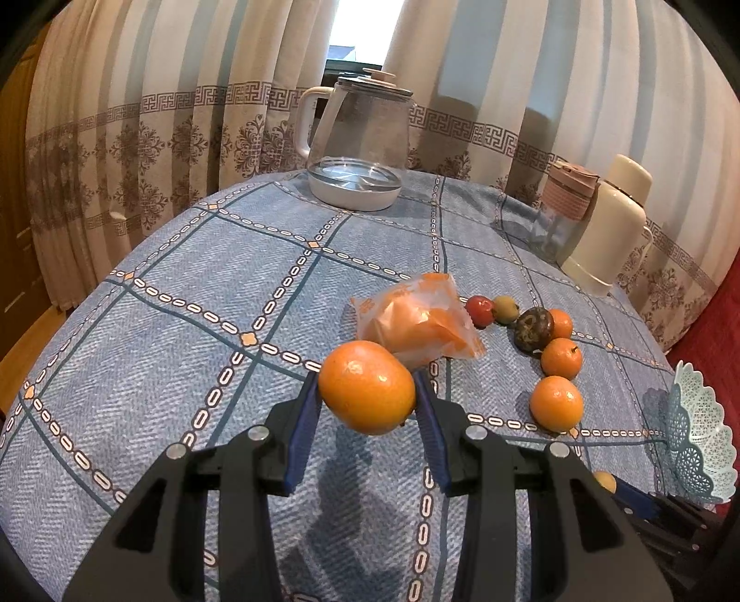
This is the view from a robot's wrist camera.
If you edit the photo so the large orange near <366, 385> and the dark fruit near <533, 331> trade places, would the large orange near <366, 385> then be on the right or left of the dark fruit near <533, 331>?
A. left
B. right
B

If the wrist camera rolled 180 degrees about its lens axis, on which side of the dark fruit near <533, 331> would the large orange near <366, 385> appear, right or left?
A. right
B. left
A

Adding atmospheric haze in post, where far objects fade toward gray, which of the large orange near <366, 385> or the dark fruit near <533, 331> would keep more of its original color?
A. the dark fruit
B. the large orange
B

